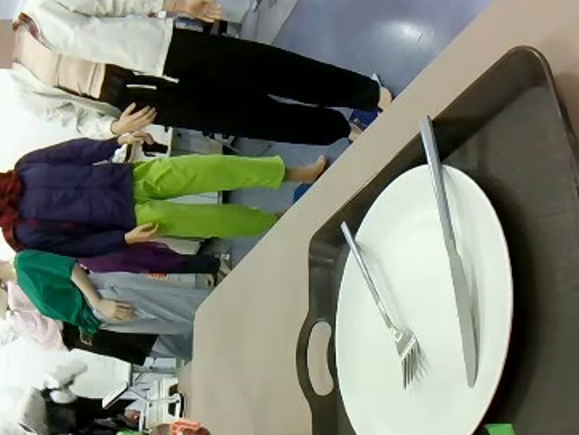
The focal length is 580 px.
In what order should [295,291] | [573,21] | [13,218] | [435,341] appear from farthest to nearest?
[13,218] > [295,291] > [435,341] > [573,21]

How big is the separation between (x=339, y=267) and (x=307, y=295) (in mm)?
127

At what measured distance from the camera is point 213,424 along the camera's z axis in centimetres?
105.8

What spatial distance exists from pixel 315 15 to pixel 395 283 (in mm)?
3034

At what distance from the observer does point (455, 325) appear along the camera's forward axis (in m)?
0.43

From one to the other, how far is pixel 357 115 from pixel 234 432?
1778 mm

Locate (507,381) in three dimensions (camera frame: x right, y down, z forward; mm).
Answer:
(153, 113, 374)

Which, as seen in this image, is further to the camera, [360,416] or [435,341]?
[360,416]

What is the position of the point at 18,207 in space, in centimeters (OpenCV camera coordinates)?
(-121.3, -7.3, 241.1)

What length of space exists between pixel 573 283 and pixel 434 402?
0.505 ft

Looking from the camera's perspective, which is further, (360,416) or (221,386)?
(221,386)

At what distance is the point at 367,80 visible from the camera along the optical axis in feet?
7.61

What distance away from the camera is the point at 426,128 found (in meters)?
0.46

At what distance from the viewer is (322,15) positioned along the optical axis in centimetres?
317.7

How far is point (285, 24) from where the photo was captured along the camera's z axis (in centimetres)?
377.1

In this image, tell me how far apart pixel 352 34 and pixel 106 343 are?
6.555ft

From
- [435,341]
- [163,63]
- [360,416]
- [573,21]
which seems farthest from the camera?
[163,63]

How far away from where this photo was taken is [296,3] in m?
3.62

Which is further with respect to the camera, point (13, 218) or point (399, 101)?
point (13, 218)

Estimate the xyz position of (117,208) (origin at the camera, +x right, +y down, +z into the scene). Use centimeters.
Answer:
(-78.1, -5.1, 256.4)

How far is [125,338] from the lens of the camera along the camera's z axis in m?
2.88

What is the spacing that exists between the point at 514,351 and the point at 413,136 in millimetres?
261

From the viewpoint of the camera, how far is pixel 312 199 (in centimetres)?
78.3
